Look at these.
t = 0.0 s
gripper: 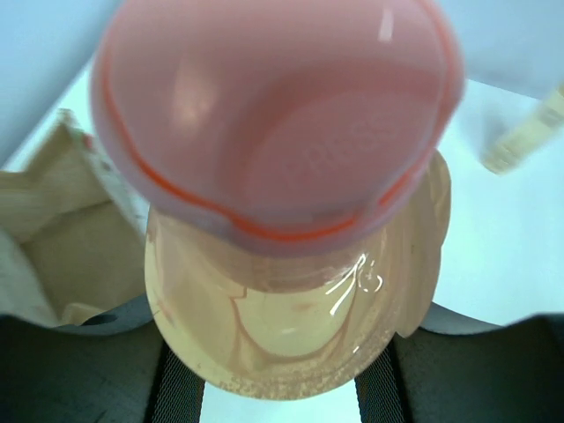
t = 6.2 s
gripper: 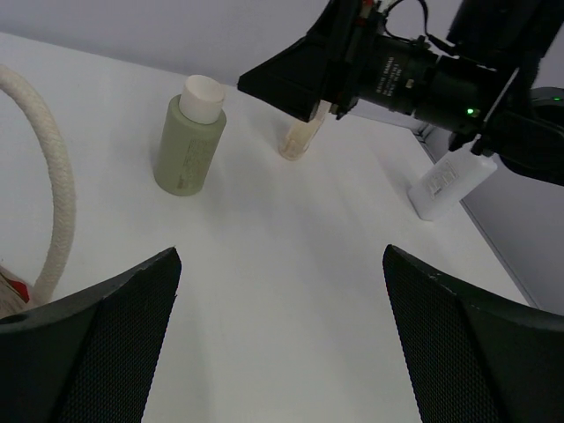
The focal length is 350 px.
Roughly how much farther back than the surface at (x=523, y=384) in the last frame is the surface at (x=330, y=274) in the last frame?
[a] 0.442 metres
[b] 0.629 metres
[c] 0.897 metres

a

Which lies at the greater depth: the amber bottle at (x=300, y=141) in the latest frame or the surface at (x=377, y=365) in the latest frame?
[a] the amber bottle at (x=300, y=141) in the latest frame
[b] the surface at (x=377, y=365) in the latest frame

a

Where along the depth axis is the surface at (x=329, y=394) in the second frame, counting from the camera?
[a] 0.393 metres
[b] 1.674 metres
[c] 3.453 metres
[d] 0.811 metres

a

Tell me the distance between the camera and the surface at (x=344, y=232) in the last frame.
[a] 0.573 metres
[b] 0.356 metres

a

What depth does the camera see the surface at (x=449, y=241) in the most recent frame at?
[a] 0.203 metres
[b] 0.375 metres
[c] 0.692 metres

c

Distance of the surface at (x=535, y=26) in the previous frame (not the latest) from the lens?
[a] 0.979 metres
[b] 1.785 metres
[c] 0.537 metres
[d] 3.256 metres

c

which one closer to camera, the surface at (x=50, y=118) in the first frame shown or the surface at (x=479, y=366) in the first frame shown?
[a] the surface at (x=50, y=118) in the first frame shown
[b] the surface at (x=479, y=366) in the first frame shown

b

